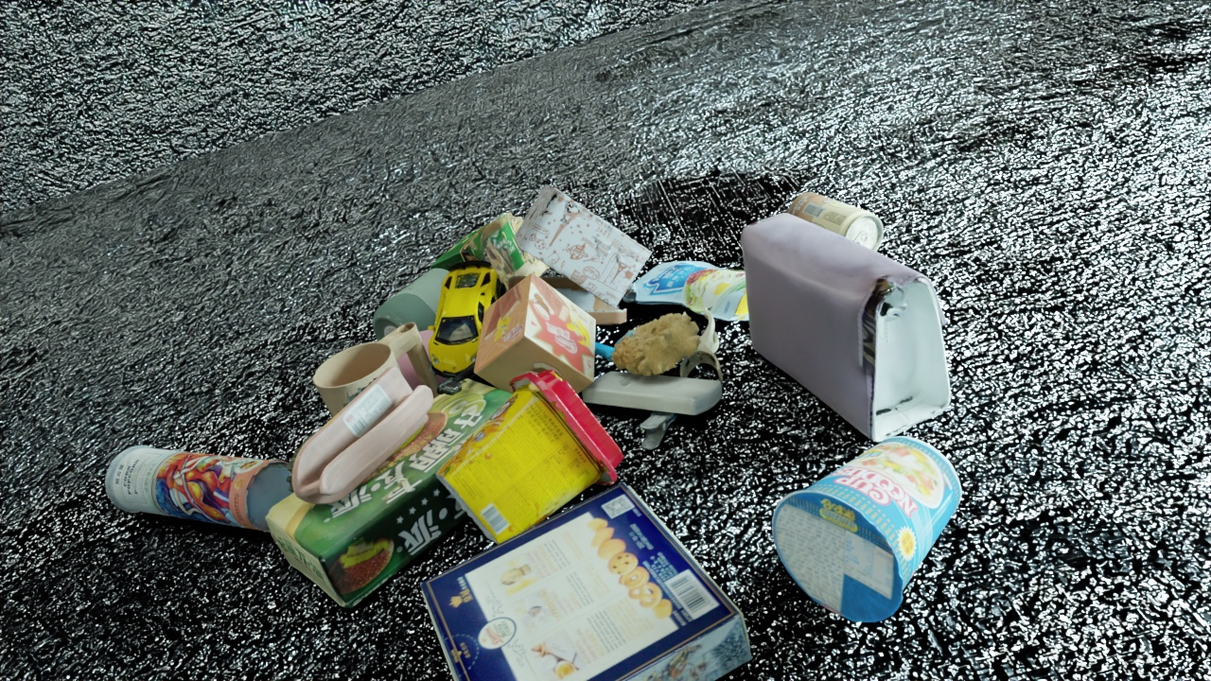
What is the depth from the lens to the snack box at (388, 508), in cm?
79.8
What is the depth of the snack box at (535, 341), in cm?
87.8
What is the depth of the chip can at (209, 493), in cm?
88.3
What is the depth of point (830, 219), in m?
1.002
